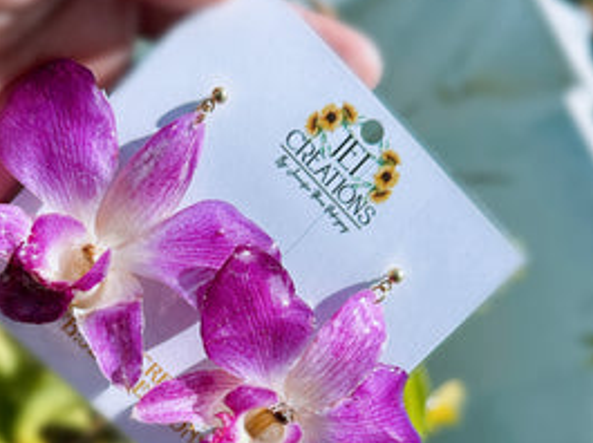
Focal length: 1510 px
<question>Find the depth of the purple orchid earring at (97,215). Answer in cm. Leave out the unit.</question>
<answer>35.9</answer>
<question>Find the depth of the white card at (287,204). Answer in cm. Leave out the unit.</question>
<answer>35.1</answer>
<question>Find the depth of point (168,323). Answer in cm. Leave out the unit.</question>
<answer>35.9</answer>
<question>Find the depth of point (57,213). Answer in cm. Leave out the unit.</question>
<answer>35.7</answer>
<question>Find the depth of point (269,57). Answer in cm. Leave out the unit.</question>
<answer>35.4</answer>
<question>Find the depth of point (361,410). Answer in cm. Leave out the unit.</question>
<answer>35.3</answer>
